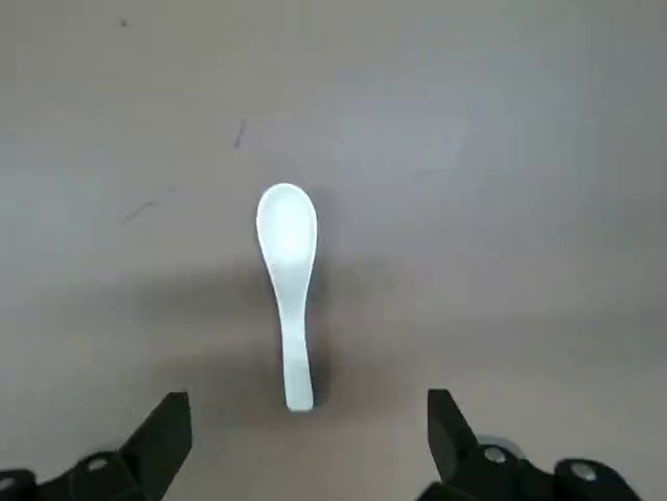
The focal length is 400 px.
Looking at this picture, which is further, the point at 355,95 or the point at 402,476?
the point at 402,476

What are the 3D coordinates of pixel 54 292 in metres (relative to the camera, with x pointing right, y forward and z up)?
(-0.185, 0.264, -0.027)

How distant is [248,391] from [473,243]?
7.00 inches

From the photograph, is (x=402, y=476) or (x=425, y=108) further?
(x=402, y=476)

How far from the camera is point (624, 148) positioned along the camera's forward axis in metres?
0.255

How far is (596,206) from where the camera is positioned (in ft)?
0.846

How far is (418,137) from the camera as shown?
10.03 inches

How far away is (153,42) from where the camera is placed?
0.822 feet

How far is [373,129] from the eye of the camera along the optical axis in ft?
0.835

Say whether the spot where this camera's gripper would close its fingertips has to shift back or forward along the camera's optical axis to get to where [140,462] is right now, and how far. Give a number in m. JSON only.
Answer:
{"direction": "back", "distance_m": 0.050}

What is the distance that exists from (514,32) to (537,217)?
11.6 cm

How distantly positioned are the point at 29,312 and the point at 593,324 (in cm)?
37.4

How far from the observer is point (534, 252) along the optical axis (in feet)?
0.855

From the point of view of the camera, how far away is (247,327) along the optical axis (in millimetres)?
266

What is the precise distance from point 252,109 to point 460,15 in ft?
0.464

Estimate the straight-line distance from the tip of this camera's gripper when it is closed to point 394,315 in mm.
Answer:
120

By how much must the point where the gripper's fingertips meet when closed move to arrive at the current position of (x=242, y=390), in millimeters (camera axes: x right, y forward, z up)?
(-53, 114, -38)

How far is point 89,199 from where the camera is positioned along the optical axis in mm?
259

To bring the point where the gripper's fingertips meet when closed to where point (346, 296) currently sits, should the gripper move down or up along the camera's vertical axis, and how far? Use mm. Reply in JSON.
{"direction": "up", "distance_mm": 26}

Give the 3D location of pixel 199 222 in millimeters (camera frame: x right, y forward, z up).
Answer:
(-87, 260, 19)

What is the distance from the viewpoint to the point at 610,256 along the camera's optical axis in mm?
261

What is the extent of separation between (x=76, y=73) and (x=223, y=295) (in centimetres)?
16.8

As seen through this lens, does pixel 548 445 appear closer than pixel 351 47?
No

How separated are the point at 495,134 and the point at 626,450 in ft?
0.757

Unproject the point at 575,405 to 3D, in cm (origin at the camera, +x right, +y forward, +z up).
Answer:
(16.2, 26.9, -10.3)
